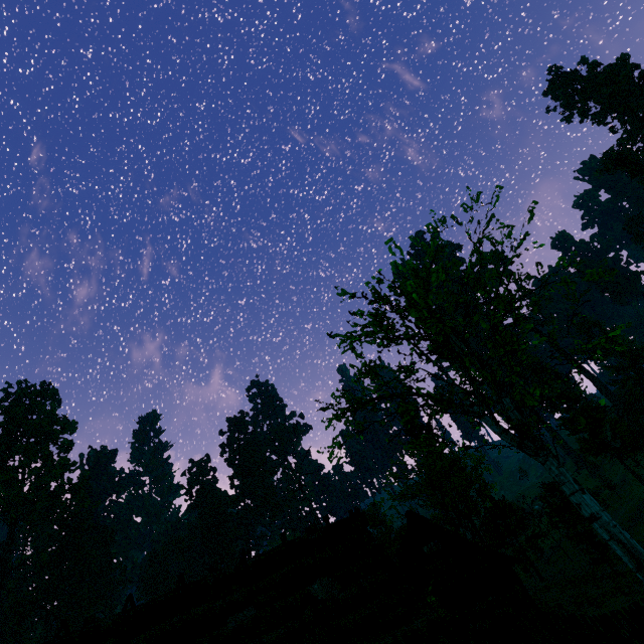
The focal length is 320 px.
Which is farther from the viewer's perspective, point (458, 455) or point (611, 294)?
point (611, 294)

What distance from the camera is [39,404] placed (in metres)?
58.6

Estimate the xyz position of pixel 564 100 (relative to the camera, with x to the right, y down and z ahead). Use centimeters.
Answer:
(4343, -3981, 5778)

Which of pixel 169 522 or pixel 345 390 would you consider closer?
pixel 345 390

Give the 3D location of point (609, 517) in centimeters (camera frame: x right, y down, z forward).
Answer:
(877, 597, 983)

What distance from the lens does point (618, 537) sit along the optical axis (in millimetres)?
9508

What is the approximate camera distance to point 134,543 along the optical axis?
79.9 m

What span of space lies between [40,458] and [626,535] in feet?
237

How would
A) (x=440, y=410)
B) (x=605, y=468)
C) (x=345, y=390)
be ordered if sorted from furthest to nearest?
(x=605, y=468) > (x=345, y=390) > (x=440, y=410)

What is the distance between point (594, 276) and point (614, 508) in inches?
1831

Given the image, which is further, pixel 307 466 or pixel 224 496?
pixel 307 466

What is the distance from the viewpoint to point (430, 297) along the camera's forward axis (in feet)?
63.0

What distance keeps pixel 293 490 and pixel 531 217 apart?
6643cm

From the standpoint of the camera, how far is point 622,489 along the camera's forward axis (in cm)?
4472

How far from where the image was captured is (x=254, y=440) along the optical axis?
71.7m

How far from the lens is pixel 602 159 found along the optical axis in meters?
52.1

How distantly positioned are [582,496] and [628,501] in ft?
137

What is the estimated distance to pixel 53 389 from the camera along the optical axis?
63.3 meters

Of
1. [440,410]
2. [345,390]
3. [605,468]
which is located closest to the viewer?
[440,410]

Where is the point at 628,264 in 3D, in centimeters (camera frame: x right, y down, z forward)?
(7250, -1369, 7619)

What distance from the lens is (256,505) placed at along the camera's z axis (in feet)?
210

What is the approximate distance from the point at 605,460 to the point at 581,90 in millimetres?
63275

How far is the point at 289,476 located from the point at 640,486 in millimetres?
55051
